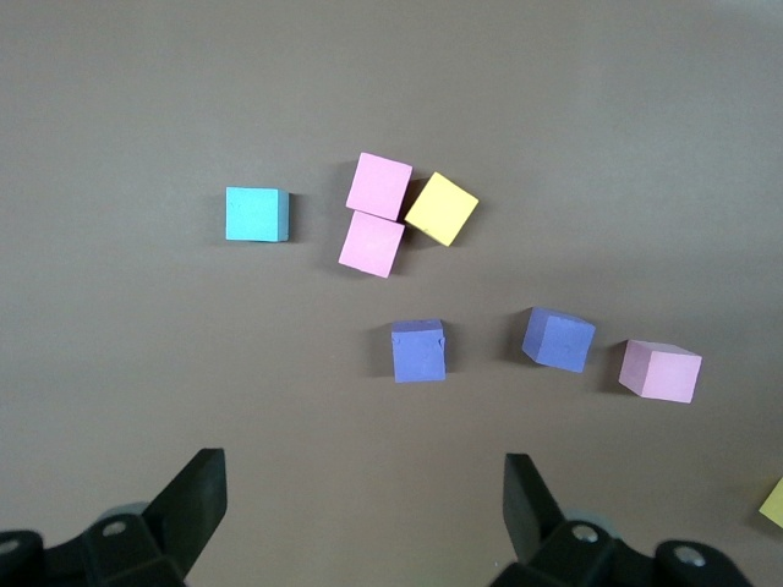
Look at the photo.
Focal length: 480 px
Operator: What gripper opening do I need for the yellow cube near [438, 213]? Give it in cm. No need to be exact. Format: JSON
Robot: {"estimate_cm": 6}
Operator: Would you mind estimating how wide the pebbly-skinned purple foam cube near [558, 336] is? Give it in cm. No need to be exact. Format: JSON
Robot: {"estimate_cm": 8}
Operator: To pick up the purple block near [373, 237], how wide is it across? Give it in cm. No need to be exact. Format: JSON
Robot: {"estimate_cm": 6}
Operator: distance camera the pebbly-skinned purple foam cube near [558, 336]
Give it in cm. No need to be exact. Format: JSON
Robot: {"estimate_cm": 56}
